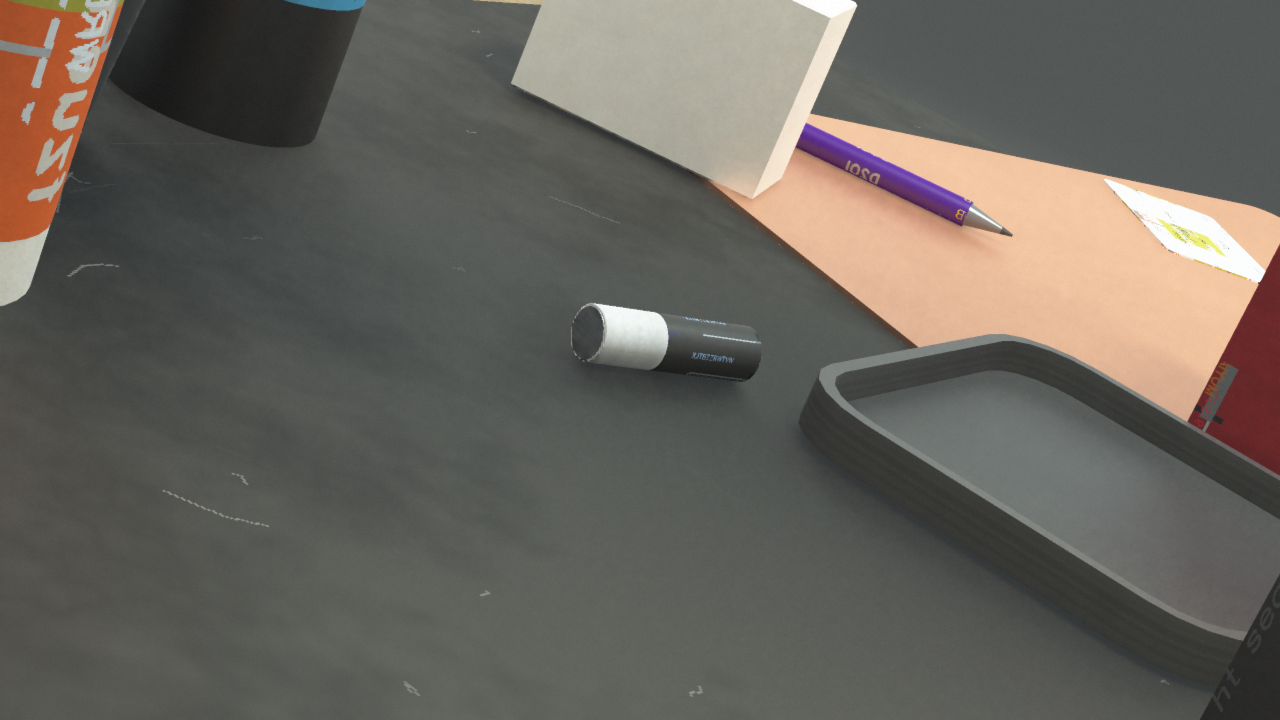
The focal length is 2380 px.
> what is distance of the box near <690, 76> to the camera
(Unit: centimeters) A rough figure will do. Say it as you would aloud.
Seventy-six centimetres.
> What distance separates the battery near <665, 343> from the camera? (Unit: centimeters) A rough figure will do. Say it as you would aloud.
Fifty-eight centimetres.
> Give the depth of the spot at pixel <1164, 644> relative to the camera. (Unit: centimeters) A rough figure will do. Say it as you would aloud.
Fifty-three centimetres.
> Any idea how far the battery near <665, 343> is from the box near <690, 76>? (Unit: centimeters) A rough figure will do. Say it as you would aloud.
Twenty centimetres.
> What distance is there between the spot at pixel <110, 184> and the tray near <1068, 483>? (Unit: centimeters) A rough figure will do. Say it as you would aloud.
Twenty-five centimetres.
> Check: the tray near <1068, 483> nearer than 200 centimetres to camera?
Yes.
